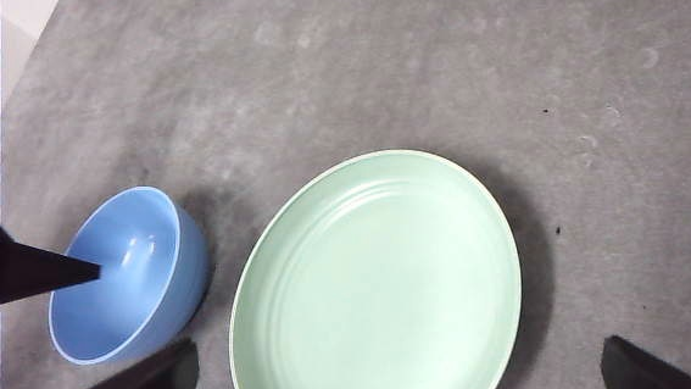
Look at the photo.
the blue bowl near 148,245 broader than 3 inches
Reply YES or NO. YES
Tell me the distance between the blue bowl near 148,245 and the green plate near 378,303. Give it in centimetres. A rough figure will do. 23 centimetres
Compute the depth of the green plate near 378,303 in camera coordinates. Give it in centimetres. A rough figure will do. 35 centimetres
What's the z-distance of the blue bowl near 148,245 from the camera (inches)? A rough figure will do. 18 inches
